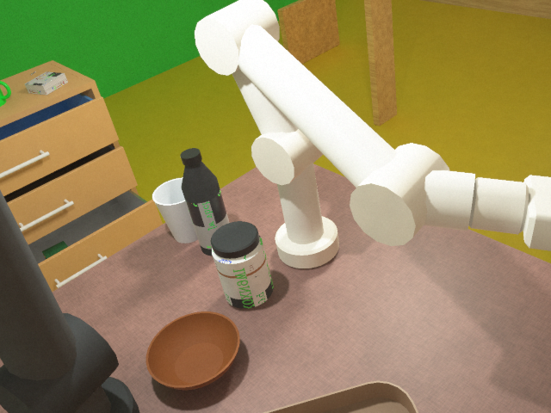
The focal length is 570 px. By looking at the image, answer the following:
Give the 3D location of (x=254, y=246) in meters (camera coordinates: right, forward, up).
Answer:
(-0.028, 0.768, -0.054)

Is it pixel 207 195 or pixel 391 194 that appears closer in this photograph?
pixel 391 194

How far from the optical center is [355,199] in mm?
570

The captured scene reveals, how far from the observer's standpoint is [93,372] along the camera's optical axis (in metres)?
0.62

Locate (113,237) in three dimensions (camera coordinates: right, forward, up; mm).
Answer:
(-478, 1692, -90)

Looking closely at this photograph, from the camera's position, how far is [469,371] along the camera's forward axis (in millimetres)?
672

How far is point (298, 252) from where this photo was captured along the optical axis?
85.0 centimetres

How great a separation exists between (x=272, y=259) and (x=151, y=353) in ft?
0.80

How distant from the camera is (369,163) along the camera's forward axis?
1.890ft

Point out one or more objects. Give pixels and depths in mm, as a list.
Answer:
- bottle (202, 198): 865 mm
- bowl (193, 350): 771 mm
- jar (242, 264): 766 mm
- cup (175, 212): 922 mm

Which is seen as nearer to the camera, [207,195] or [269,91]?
[269,91]

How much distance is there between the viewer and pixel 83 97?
172.8 centimetres

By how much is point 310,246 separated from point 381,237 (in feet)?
0.94

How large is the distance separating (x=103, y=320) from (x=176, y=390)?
0.19 meters

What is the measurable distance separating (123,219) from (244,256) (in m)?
1.01

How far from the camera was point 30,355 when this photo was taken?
561mm

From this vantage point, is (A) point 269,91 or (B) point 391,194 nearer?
(B) point 391,194

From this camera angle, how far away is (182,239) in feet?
3.17
